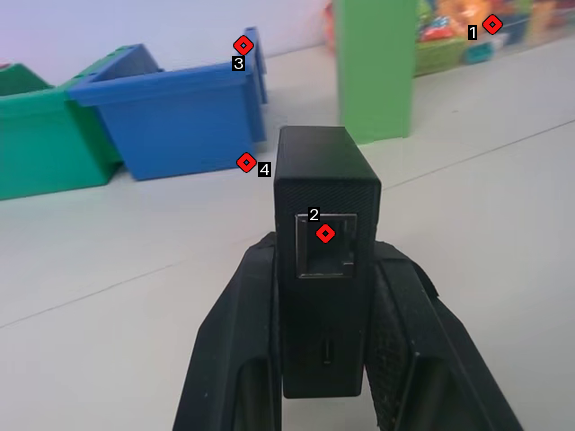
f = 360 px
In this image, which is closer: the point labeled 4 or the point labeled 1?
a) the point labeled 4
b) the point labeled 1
a
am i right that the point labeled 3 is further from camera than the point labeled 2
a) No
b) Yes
b
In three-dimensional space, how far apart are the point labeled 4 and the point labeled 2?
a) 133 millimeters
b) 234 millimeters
b
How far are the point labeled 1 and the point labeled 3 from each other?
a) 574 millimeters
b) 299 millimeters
b
